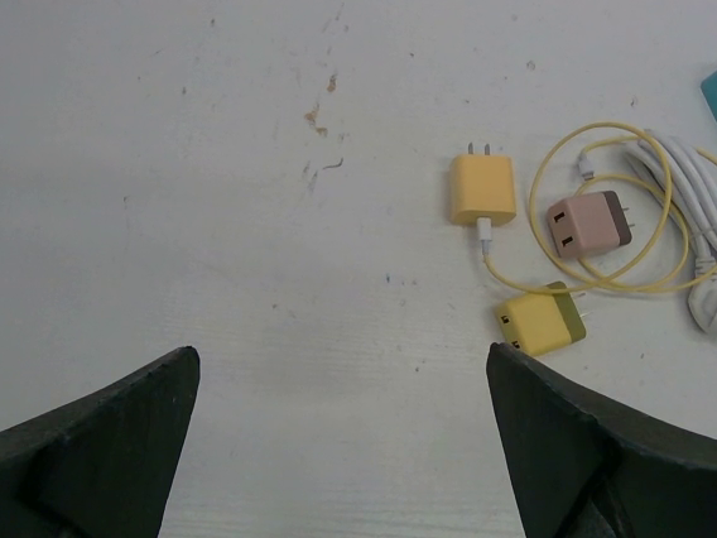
Which is more close to camera, the spot at pixel (307, 292) or the spot at pixel (537, 85)? Answer in a sentence.
That's the spot at pixel (307, 292).
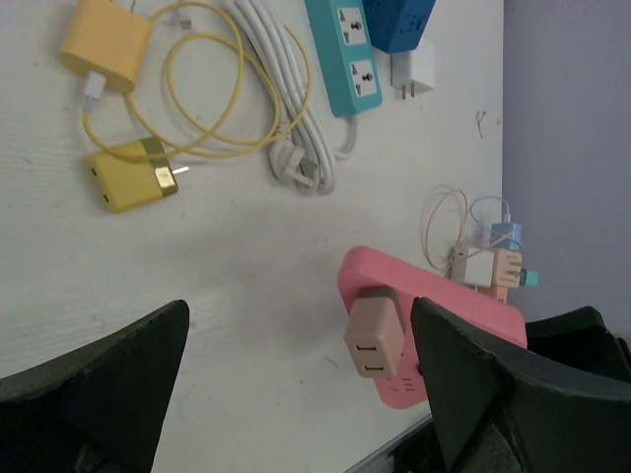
Which is more close to camera, the spot at pixel (603, 245) or the spot at pixel (484, 421)? Answer in a sentence.
That's the spot at pixel (484, 421).
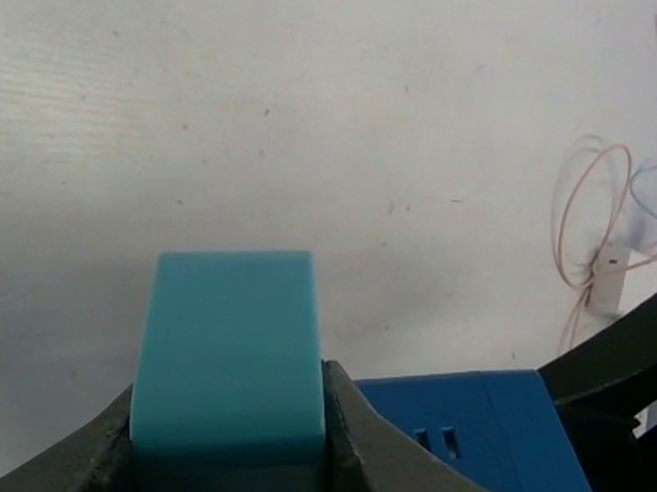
Which is more close to camera, the spot at pixel (176, 484) or the spot at pixel (195, 31)? Answer in a sentence.
That's the spot at pixel (176, 484).
